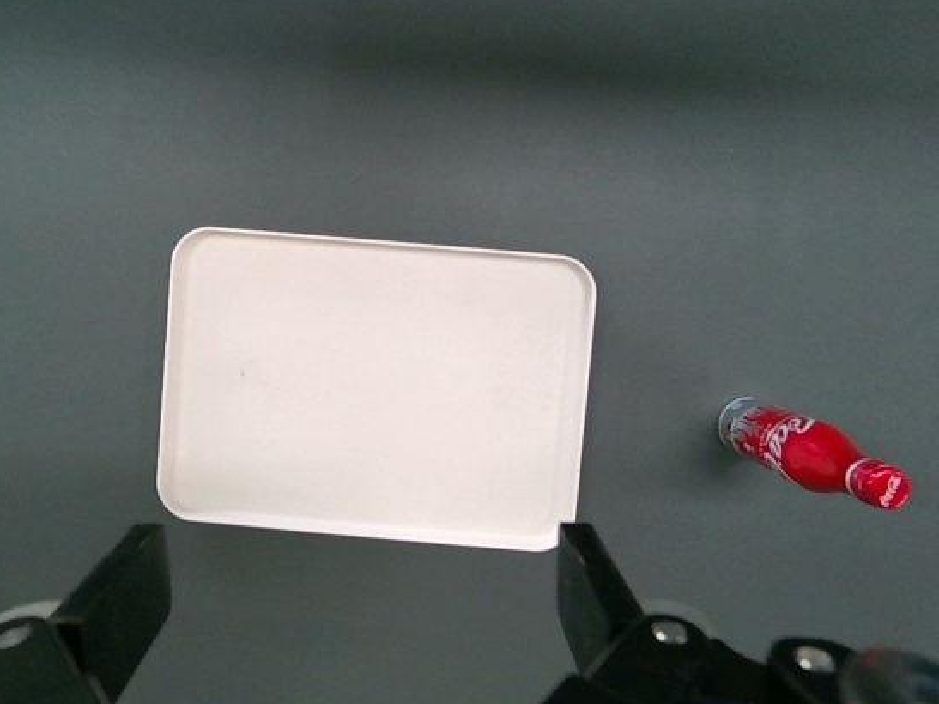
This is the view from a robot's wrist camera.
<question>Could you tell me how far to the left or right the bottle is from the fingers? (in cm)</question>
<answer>right: 29.7</answer>
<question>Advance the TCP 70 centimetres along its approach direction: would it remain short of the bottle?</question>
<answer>No.</answer>
